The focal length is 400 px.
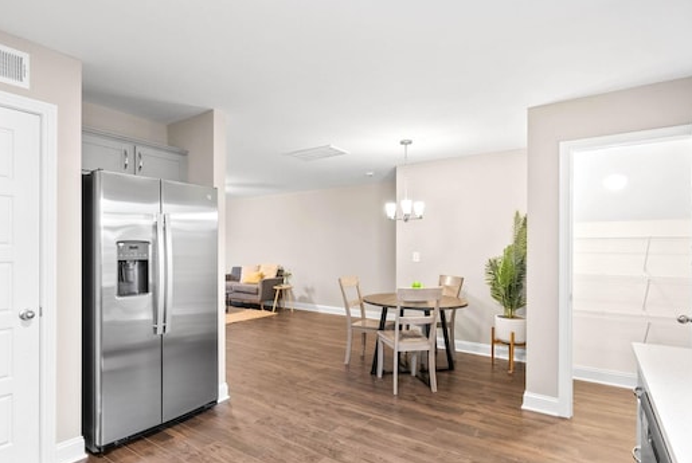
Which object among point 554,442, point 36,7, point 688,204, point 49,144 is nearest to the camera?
point 36,7

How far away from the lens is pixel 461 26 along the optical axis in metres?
2.20

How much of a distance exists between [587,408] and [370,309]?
4.23 metres

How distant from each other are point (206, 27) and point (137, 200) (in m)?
1.24

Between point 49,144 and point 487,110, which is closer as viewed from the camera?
point 49,144

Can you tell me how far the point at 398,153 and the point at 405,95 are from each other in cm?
196

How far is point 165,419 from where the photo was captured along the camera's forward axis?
2852 mm

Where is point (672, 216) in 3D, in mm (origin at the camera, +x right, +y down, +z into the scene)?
(3077, -135, 3911)

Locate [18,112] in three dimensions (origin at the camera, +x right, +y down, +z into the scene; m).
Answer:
(-1.88, -0.68, 2.22)

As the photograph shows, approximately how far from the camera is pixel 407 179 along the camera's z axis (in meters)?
5.89

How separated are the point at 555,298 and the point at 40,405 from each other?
146 inches

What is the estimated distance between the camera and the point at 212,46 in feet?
7.85

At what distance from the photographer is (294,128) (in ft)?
13.2

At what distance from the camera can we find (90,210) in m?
2.57

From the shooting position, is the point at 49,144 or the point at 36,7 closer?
the point at 36,7

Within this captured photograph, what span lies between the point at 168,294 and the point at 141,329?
292 millimetres

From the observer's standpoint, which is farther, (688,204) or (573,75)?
(688,204)

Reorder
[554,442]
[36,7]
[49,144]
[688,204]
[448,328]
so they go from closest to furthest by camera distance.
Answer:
[36,7], [49,144], [554,442], [688,204], [448,328]

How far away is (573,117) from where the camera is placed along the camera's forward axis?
330cm

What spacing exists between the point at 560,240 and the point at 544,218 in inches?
8.8

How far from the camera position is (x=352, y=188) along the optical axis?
304 inches

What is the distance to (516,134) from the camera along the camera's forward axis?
14.3 ft

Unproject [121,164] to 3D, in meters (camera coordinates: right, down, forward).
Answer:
(-1.81, -0.54, 3.16)
